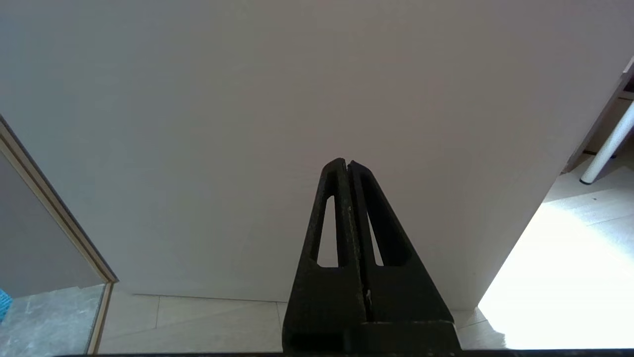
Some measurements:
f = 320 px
[request] dist the surface at 151,106 to the surface at 610,227, in centimeters?
[reply] 138.4 cm
[request] Estimate depth: the surface at 70,104. (in centimeters)
[reply] 50.4 cm
[request] Need the farther of the surface at 297,190 and the surface at 549,220 from the camera.
[reply] The surface at 549,220
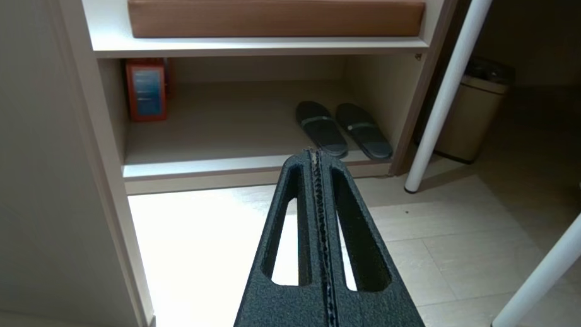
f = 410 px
[request] dist the surface at 260,5 to the surface at 282,35, in centimeters?
[reply] 8.6 cm
[request] Estimate depth: the surface at 243,160. (in centimeters)
[reply] 118.4 cm
[request] Need the farther of the surface at 380,199 and the surface at 260,5 from the camera.
[reply] The surface at 380,199
